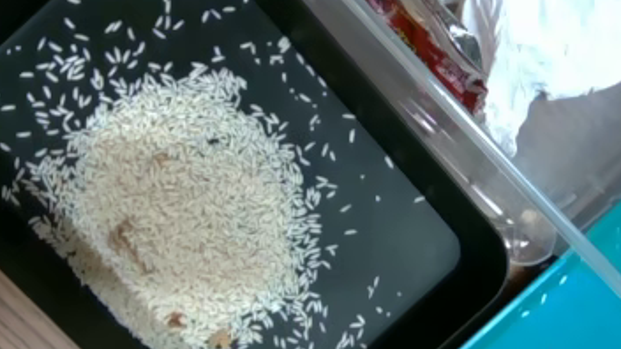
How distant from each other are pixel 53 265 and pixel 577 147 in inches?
11.50

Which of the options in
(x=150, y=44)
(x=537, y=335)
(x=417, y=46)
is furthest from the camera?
(x=537, y=335)

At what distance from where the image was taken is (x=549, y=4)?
290mm

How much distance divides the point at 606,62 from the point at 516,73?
6.6 cm

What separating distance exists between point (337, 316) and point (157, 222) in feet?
0.362

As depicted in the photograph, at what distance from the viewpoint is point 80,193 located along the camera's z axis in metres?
0.302

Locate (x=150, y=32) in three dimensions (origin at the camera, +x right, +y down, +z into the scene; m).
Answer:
(-0.082, -0.073, 0.302)

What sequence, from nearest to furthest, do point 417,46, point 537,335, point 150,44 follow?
point 417,46 → point 150,44 → point 537,335

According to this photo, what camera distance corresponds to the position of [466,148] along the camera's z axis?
0.292 meters

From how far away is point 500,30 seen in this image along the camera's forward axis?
27.7cm

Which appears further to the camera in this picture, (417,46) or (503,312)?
(503,312)

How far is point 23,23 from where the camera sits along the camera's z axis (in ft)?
0.977

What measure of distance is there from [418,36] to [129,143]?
6.13 inches

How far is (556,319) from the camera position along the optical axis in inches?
12.74

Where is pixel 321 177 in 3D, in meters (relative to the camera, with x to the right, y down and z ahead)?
(0.006, 0.002, 0.311)

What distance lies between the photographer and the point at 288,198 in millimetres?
310

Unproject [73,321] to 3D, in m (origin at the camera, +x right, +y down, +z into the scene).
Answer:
(-0.123, 0.077, 0.292)

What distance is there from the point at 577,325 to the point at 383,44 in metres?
0.197

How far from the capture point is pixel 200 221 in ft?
1.005

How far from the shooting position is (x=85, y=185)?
0.991 ft

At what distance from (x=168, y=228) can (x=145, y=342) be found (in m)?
0.065

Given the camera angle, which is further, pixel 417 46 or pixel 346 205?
pixel 346 205
